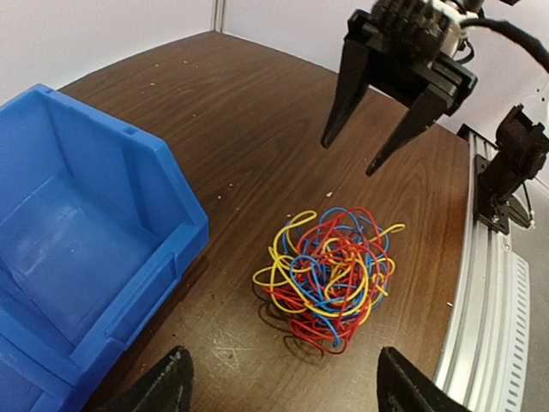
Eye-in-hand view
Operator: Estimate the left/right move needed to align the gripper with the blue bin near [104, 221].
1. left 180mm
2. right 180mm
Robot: 1
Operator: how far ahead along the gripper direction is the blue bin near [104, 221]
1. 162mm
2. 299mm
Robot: 1
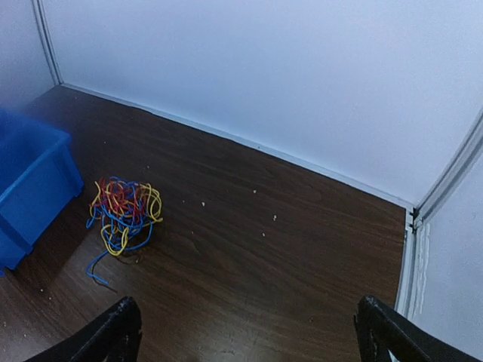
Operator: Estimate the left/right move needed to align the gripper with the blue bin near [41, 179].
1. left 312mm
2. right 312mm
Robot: 1
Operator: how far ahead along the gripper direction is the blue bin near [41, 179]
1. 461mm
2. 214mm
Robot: 2
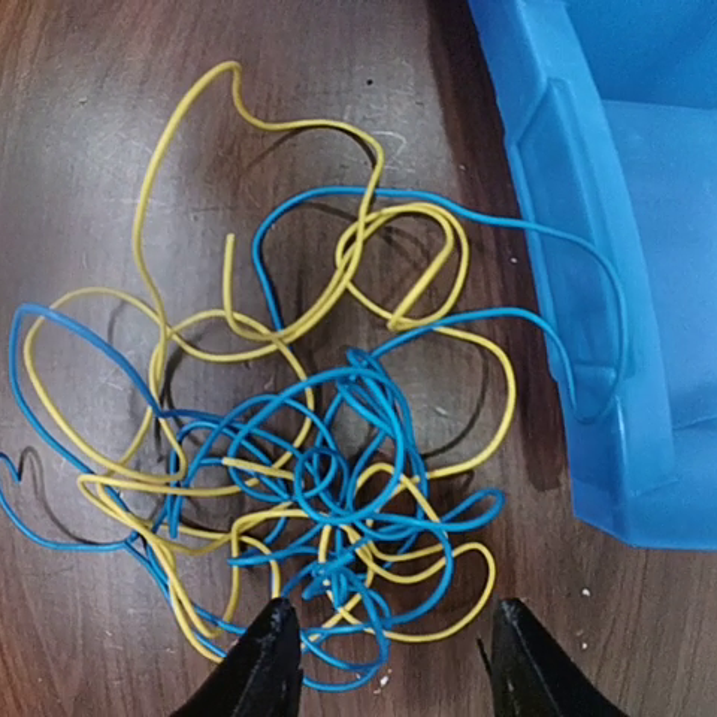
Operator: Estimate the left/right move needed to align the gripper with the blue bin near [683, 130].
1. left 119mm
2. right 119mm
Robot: 2
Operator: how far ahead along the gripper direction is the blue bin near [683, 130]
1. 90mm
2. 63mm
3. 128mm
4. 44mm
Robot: 3
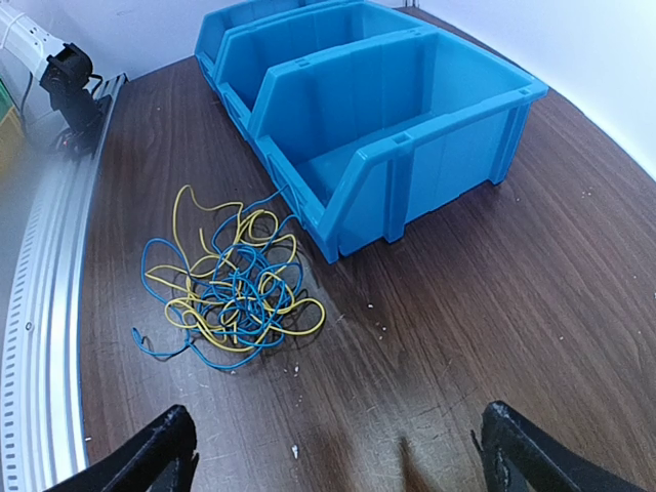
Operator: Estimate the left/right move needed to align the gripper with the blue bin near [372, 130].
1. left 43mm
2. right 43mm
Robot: 2
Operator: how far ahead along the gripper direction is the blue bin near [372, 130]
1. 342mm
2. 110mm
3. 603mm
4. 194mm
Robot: 1
